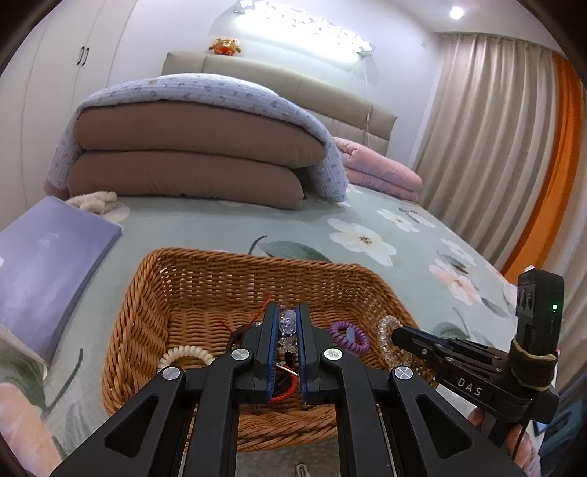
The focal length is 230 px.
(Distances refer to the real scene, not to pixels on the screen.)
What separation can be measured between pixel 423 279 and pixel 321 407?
1.370 feet

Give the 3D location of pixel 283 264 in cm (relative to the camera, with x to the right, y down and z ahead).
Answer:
(-0.6, 1.5, 25.6)

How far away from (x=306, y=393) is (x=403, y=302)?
36.0 centimetres

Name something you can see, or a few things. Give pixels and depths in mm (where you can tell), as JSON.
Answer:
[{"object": "clear bead bracelet", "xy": [385, 337]}, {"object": "cream bead bracelet", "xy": [187, 353]}, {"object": "pink quilt", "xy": [382, 169], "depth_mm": 1166}, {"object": "lilac book", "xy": [47, 275]}, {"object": "purple spiral hair tie", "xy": [349, 336]}, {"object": "wicker basket", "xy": [256, 261], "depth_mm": 245}]

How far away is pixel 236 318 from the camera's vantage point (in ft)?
0.768

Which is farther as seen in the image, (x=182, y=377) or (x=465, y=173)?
(x=465, y=173)

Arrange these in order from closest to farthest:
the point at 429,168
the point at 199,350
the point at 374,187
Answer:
1. the point at 199,350
2. the point at 374,187
3. the point at 429,168

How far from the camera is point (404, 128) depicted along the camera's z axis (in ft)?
5.867

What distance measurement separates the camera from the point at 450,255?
2.259ft

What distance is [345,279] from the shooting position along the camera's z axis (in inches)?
11.34

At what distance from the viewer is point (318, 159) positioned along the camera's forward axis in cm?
56.2

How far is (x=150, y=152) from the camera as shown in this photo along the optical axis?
0.389 meters

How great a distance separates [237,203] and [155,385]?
0.502m

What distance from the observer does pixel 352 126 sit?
155.0 cm

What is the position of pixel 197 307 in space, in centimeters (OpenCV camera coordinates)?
(-10.1, 6.3, 23.2)

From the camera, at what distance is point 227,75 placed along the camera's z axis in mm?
1108

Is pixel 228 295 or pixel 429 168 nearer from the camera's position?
pixel 228 295

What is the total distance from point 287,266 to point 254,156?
34.4 centimetres
